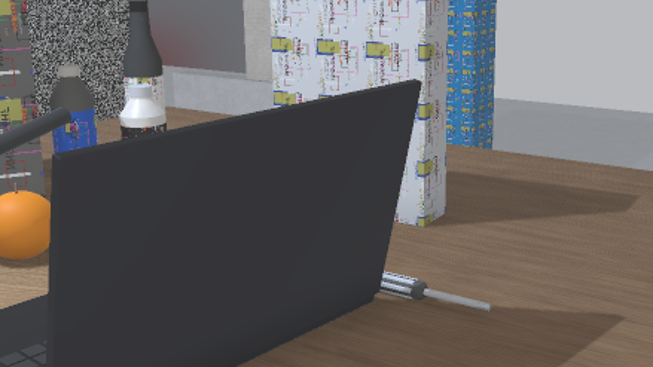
Question: Seen from the camera, which is farther off, the surface at (x=438, y=184) or the laptop seen at (x=188, y=262)?
Answer: the surface at (x=438, y=184)

Question: Depth estimate for the surface at (x=104, y=208), please. (Unit: mm)
Answer: approximately 524 millimeters

Question: what is distance of the surface at (x=449, y=124) to the camera
(Unit: mm)
Answer: approximately 2529 millimeters

Question: In this picture, how far from the camera is the surface at (x=54, y=170)? (Unit: mm)
Answer: approximately 493 millimeters

Question: What's the depth to the surface at (x=150, y=193)? (Unit: mm)
Answer: approximately 547 millimeters

Question: please estimate depth for the surface at (x=125, y=131)
(Unit: mm)
Answer: approximately 1200 millimeters

Question: Estimate how far from the lens the surface at (x=67, y=141) is. (Unit: mm)
Answer: approximately 1249 millimeters

